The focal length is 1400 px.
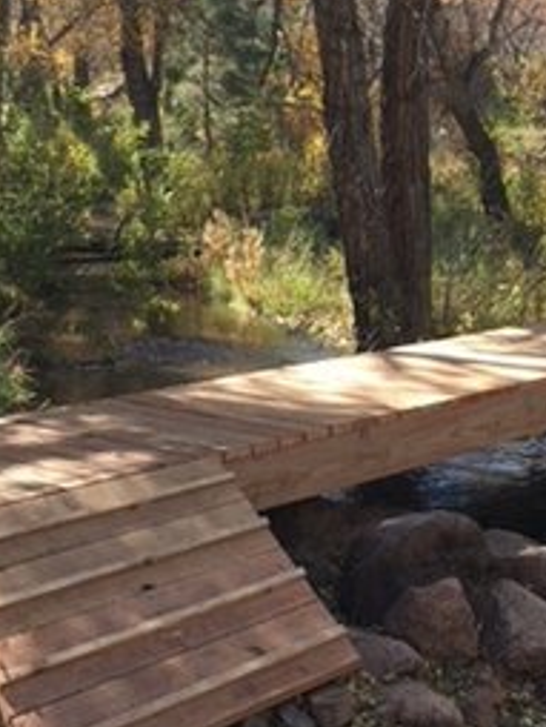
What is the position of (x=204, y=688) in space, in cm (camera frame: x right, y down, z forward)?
(-20, 94, 406)

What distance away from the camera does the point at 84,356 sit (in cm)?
992

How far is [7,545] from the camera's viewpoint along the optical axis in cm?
435

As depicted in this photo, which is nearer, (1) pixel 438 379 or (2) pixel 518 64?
(1) pixel 438 379

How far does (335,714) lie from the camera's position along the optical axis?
421cm

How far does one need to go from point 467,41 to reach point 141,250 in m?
5.48

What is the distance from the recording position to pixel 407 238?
9.08 meters

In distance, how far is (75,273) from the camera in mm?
12511

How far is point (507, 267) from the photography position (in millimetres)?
11642

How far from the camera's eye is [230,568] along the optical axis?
15.2ft

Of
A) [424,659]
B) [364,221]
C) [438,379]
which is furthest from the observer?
[364,221]

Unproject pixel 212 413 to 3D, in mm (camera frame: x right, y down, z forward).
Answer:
(-252, 215, 6018)

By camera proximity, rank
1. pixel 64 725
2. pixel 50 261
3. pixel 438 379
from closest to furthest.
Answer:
pixel 64 725 → pixel 438 379 → pixel 50 261

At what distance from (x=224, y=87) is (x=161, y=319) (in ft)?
28.8

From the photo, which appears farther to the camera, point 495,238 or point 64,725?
point 495,238

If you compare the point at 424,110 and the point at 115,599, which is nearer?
the point at 115,599

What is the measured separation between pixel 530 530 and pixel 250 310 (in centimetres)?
531

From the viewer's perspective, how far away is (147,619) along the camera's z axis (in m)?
4.22

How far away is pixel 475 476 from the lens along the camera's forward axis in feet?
25.4

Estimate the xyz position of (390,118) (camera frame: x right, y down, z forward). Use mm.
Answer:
(752, -1560, 8989)

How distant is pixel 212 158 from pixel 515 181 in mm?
3904

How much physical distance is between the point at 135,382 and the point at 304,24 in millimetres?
8815

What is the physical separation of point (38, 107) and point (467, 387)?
545 inches
